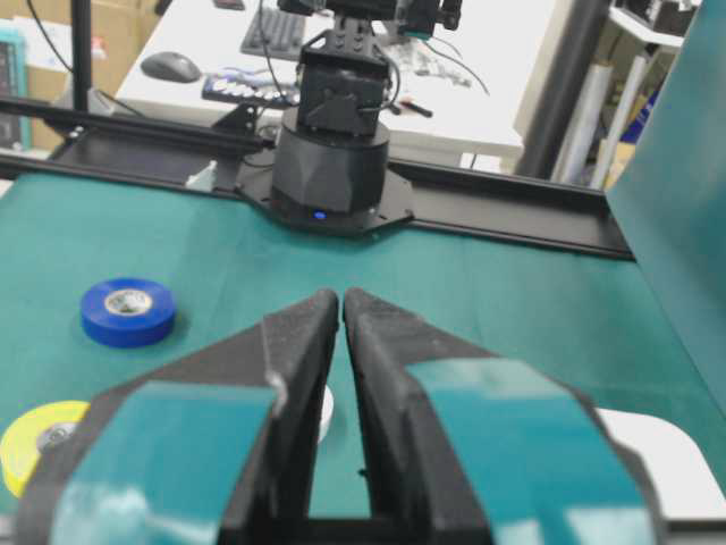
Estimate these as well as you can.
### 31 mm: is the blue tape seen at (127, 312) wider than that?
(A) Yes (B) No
A

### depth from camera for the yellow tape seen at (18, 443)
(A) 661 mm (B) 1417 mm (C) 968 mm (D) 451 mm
D

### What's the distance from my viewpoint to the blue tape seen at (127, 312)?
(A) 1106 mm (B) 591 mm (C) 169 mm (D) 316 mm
B

